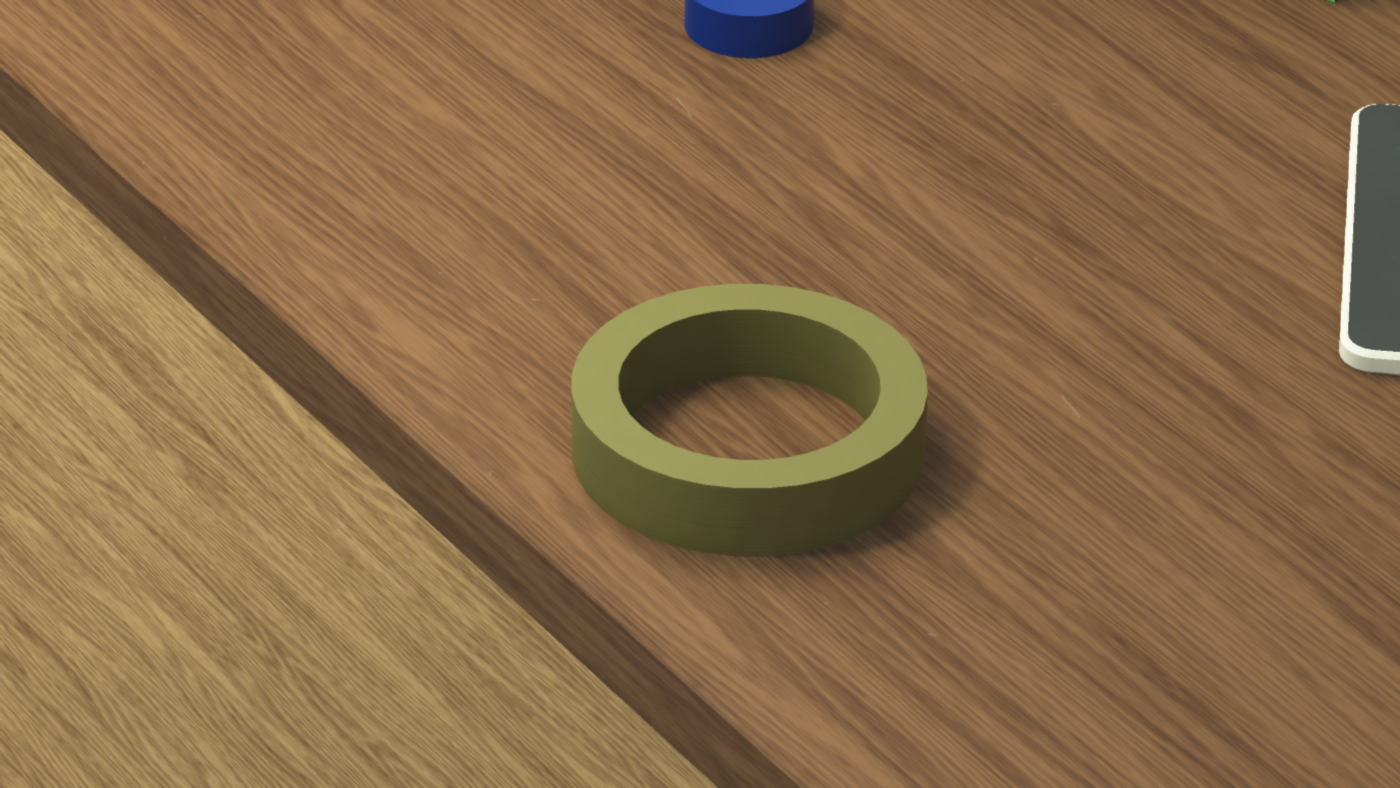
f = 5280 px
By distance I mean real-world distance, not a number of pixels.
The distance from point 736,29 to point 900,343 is 0.20 m.
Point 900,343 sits 1.54 m from the camera.
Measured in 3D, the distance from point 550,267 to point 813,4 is 0.16 m.
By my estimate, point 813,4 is 1.73 m from the camera.
